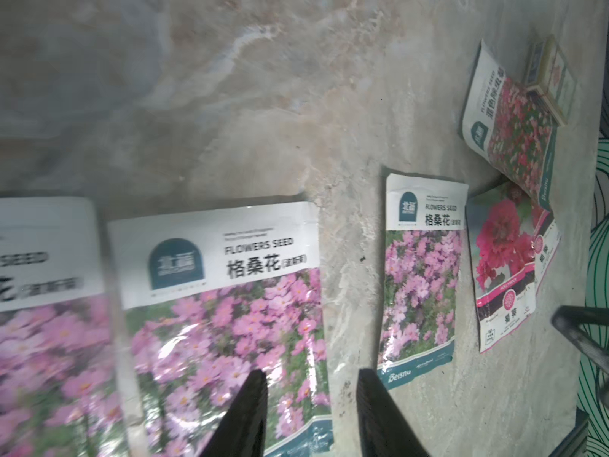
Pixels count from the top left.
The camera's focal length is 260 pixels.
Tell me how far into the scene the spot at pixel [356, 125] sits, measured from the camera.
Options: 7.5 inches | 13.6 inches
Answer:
7.5 inches
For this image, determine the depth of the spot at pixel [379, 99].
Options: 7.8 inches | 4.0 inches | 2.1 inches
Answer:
7.8 inches
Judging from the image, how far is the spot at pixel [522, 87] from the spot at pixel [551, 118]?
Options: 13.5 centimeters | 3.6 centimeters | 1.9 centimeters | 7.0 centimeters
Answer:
7.0 centimeters
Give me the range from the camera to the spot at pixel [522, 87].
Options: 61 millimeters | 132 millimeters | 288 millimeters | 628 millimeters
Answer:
288 millimeters
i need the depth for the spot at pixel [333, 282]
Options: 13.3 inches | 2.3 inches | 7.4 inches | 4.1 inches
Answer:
7.4 inches
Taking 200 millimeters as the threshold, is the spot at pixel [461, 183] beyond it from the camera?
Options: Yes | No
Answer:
Yes
